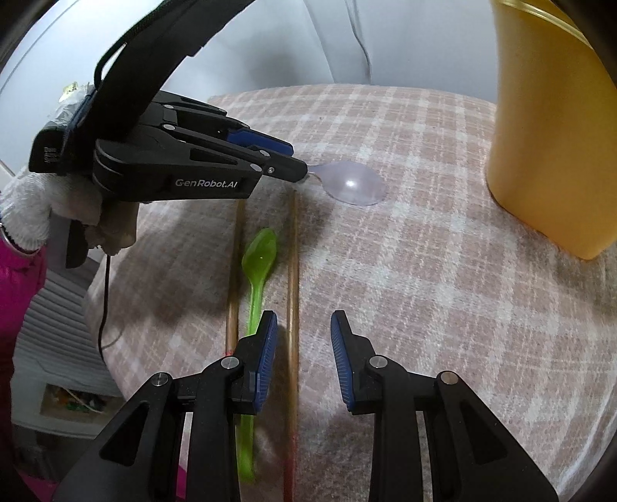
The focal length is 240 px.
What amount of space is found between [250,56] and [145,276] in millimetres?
405

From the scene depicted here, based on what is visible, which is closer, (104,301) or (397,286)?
(397,286)

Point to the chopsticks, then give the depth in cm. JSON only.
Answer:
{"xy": [235, 283], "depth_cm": 15.6}

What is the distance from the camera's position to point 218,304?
0.153m

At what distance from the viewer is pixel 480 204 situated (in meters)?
0.124

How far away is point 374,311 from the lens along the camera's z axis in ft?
0.397

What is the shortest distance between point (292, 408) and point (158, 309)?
0.138m

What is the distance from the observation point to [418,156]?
155 mm

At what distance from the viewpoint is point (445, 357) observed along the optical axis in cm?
9.7

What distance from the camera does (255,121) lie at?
25.0cm

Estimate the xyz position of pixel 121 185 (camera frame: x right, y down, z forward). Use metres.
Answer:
(-0.072, -0.028, 0.070)

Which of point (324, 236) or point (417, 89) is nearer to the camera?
point (324, 236)

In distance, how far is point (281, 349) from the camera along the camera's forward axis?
12.7 centimetres

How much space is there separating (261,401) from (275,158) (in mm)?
120

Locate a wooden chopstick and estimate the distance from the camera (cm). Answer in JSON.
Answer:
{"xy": [292, 278], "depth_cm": 14.3}

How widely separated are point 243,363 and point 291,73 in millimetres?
511

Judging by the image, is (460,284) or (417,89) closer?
(460,284)

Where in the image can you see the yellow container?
(547,128)

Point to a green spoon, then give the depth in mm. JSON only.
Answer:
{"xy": [259, 263], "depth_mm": 149}

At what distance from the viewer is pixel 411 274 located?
0.123 meters

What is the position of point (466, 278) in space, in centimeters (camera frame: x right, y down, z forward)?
(9.0, 1.2, 11.0)
